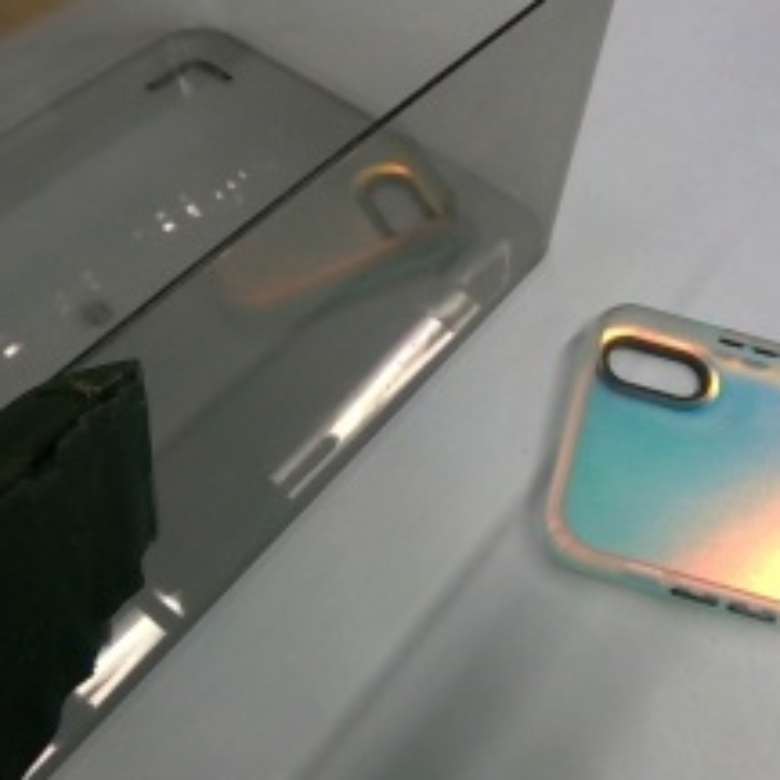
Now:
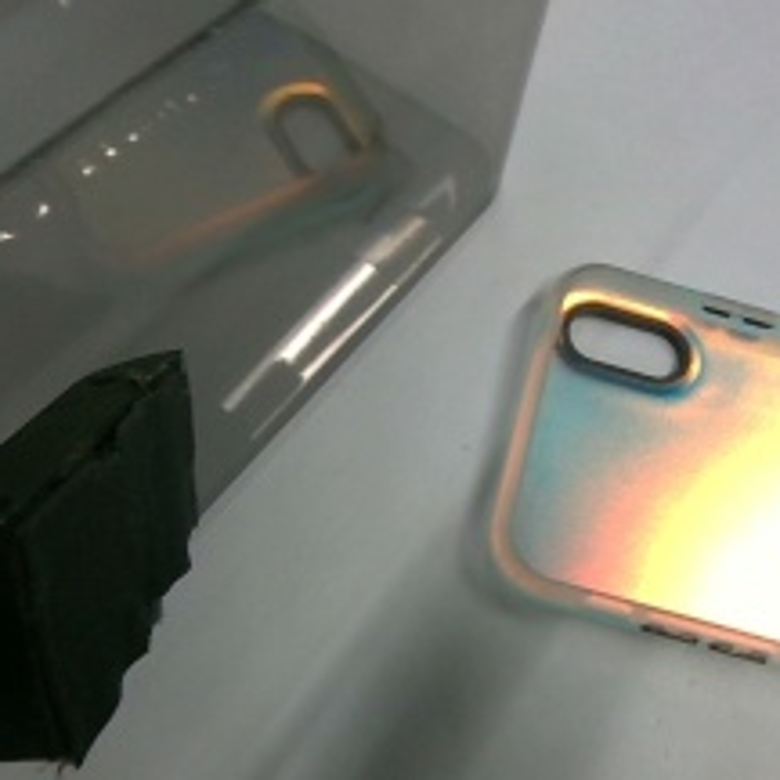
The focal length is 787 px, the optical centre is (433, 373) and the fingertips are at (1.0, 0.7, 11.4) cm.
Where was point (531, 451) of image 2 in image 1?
[579, 453]
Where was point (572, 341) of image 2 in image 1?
[611, 367]
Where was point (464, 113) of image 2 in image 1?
[520, 188]
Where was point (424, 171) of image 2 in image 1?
[487, 234]
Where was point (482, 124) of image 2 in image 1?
[535, 197]
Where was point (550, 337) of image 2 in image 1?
[592, 364]
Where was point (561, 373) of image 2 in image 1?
[602, 393]
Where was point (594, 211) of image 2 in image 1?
[627, 262]
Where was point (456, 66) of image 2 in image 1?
[513, 152]
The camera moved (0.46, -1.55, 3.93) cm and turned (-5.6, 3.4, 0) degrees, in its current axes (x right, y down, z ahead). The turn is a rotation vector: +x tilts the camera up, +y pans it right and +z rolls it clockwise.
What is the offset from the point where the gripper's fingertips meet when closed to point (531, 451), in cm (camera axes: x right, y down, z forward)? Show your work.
Same point in image 1: (579, 453)
Lens distortion: small
Without the rotation = (579, 453) rotated by (5.6, -3.4, 0) degrees = (531, 375)
Disparity in y = 375 - 451 = -76 px
Pixels from centre = 375 - 373 = 2 px
Depth = (focal length * move down - pixels from centre * move ahead) / disparity = (787 * (-1.55) - 2 * 3.93) / (-76) = (-1219.85 - 7.86) / (-76) = -1227.71 / (-76) = 16.2 cm
Right of the camera = (x - centre x) * depth / focal length = (531 - 433) * 16.2 / 787 = 2.0 cm
Down from the camera = (y - centre y) * depth / focal length = (451 - 373) * 16.2 / 787 = 1.6 cm
Offset = (right, down, depth) - fingertips = (2.0, 1.6, 16.2) - (1.0, 0.7, 11.4) = (1.0, 0.9, 4.8) cm
Would the fingertips close on that exact spot? no
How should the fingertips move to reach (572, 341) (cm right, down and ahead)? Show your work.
Same point in image 1: (611, 367)
Lens distortion: small
Without the rotation = (611, 367) rotated by (5.6, -3.4, 0) degrees = (563, 290)
Disparity in y = 290 - 341 = -51 px
Pixels from centre = 290 - 373 = -83 px
Depth = (focal length * move down - pixels from centre * move ahead) / disparity = (787 * (-1.55) - (-83) * 3.93) / (-51) = (-1219.85 - (-326.19)) / (-51) = -893.66 / (-51) = 17.5 cm
Right of the camera = (x - centre x) * depth / focal length = (572 - 433) * 17.5 / 787 = 3.1 cm
Down from the camera = (y - centre y) * depth / focal length = (341 - 373) * 17.5 / 787 = -0.7 cm
Offset = (right, down, depth) - fingertips = (3.1, -0.7, 17.5) - (1.0, 0.7, 11.4) = (2.1, -1.4, 6.1) cm
Would the fingertips close on that exact spot? no
